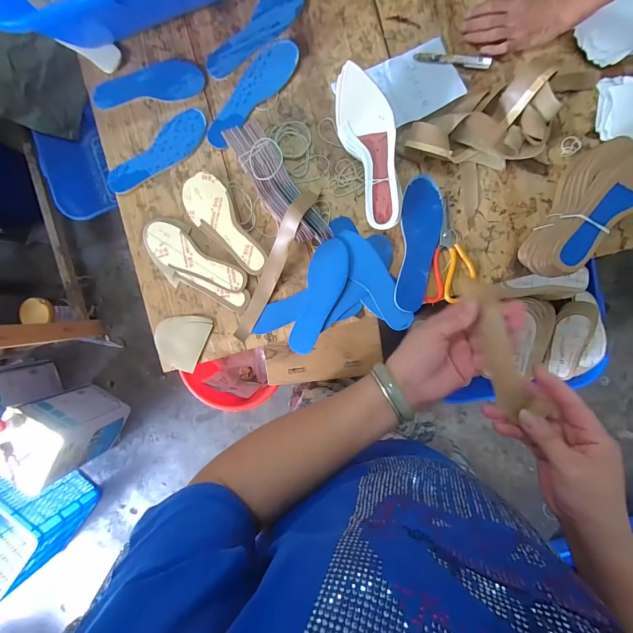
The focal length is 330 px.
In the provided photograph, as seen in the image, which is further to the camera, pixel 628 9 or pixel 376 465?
pixel 628 9

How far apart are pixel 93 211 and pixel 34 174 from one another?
0.30 meters

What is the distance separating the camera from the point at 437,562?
197 mm

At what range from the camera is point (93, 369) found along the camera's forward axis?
1.53 meters

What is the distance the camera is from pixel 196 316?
2.233 ft

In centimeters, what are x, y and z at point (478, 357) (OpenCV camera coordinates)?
(17.9, 4.5, 35.9)

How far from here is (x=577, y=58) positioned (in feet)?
1.85

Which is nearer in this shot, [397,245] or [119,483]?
[397,245]

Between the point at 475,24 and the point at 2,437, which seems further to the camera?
the point at 2,437

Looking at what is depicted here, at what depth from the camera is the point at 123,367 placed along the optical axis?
1502 mm

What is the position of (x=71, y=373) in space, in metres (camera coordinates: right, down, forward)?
(-1.177, 0.272, 1.564)

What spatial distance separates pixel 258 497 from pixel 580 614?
0.786ft

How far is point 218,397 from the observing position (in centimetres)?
108.8

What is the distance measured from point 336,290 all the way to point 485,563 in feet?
1.52

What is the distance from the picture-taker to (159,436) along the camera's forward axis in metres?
1.50

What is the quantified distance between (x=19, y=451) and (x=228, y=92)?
139.4 centimetres

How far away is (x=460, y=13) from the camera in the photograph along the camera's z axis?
0.59 meters

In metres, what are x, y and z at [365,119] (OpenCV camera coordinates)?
(0.080, -0.321, 0.531)

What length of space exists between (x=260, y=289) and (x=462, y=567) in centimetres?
52.7

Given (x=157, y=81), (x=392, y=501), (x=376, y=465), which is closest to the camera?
(x=392, y=501)

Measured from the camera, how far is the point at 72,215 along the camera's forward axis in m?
1.37

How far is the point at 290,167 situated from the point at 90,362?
141.7cm

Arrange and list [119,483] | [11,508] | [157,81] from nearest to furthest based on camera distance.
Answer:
[157,81] < [11,508] < [119,483]
